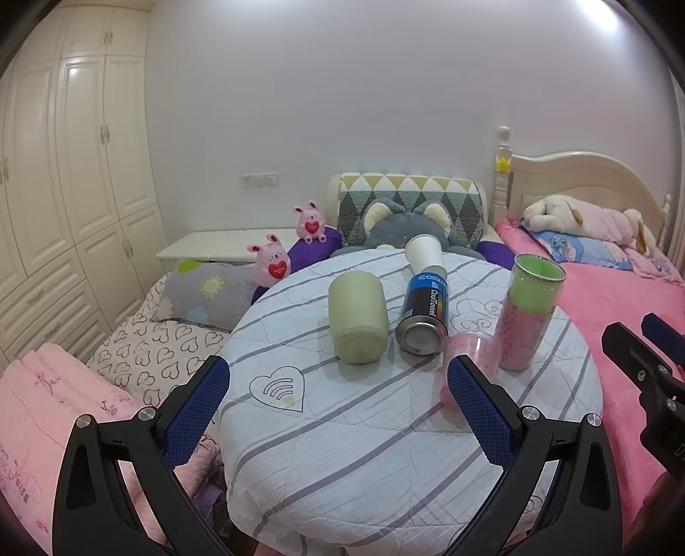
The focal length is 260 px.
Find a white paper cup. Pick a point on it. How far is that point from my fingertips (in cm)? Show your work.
Where the fingertips would meet: pixel (336, 350), depth ≈ 13.1 cm
White paper cup: pixel (422, 252), depth ≈ 43.9 cm
Forward = object depth - fingertip depth = 43.9 - 13.1 = 30.8 cm
Right of the fingertips ≈ 14.8 cm
Down from the fingertips ≈ -8.6 cm
Distance = √(forward² + right² + down²) = √(30.8² + 14.8² + (-8.6)²) = 35.2 cm
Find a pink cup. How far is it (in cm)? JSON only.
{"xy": [483, 350], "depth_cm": 23.3}
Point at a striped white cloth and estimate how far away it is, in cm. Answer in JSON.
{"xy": [341, 458], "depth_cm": 19.7}
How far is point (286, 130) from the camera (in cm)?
120.0
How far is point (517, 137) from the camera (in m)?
0.93
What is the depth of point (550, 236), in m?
0.85
